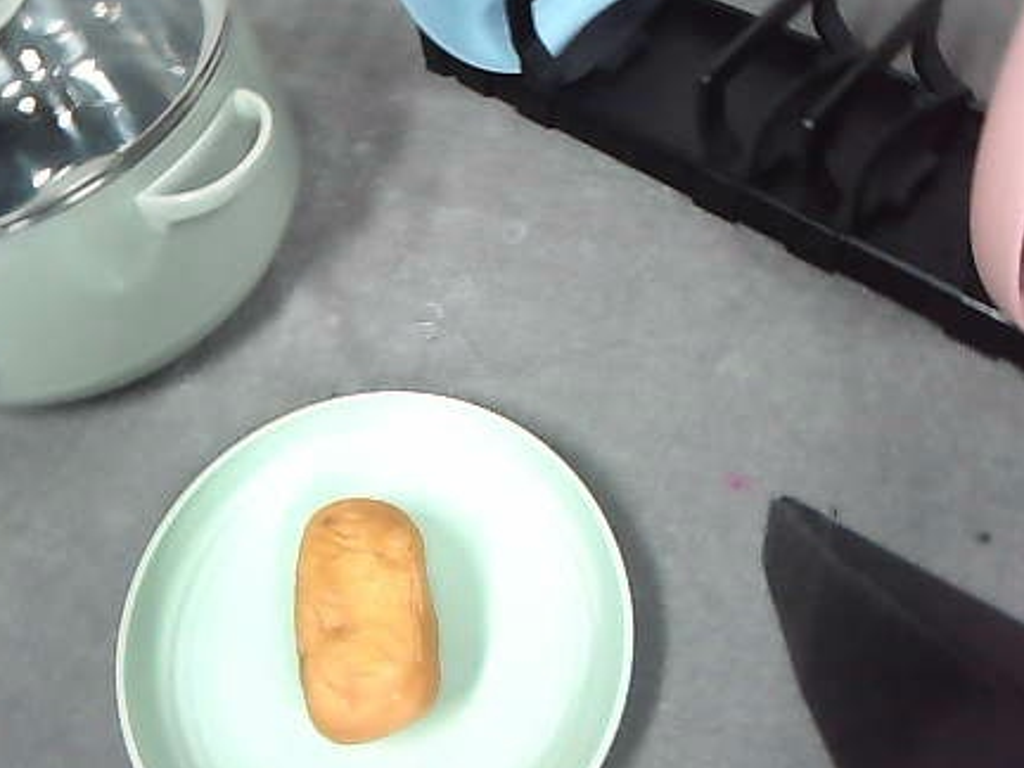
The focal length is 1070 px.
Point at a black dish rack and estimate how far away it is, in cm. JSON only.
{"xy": [653, 62], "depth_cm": 59.3}
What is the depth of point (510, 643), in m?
0.415
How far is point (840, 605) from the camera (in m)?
0.098
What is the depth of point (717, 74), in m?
0.486
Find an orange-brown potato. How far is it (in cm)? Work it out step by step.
Pixel: (363, 612)
Edges: (351, 499), (379, 736)
Span in the image = √((379 - 351)² + (736 - 499)²) = 239 px
True span ≈ 8.6 cm
Depth = focal length · true span / span in the image = 1070 · 8.6 / 239 = 38.5 cm
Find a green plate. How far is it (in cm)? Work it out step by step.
Pixel: (233, 762)
Edges: (122, 621), (631, 621)
Span in the image = 631 - 122 = 509 px
True span ≈ 19.9 cm
Depth = focal length · true span / span in the image = 1070 · 19.9 / 509 = 41.8 cm
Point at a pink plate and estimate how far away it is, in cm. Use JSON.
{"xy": [1022, 186], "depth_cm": 34.7}
